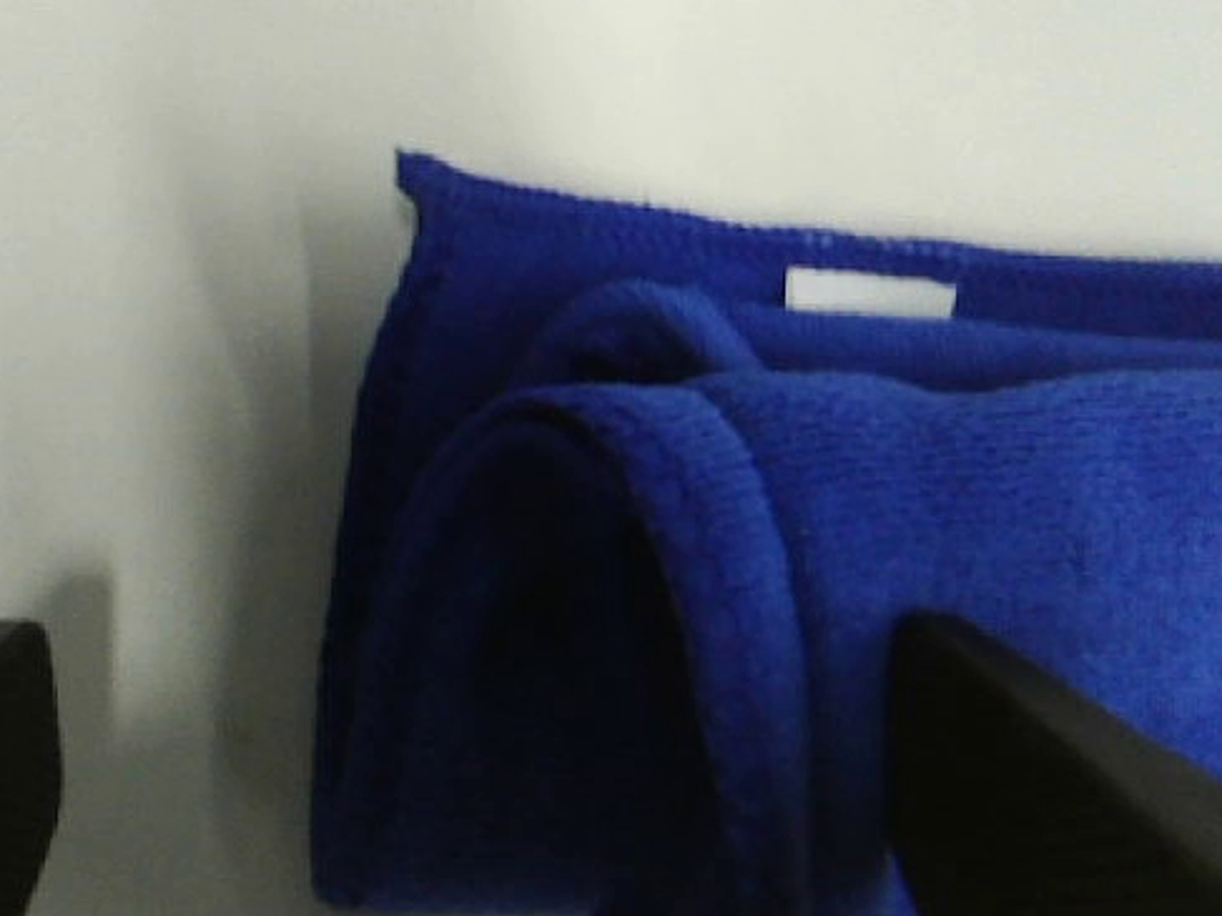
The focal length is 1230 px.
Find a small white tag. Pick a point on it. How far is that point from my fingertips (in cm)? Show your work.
Where the fingertips would meet: pixel (468, 707), depth: about 12.1 cm
Small white tag: pixel (869, 289), depth: about 17.7 cm
Forward = object depth - fingertip depth = 17.7 - 12.1 = 5.6 cm
Right of the fingertips: about 5.7 cm
Down from the fingertips: about -4.5 cm
Total distance = sqrt(forward^2 + right^2 + down^2) = sqrt(5.6^2 + 5.7^2 + (-4.5)^2) = 9.2 cm
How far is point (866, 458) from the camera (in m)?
0.12
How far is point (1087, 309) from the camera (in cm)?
18.3
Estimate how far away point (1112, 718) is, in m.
0.10
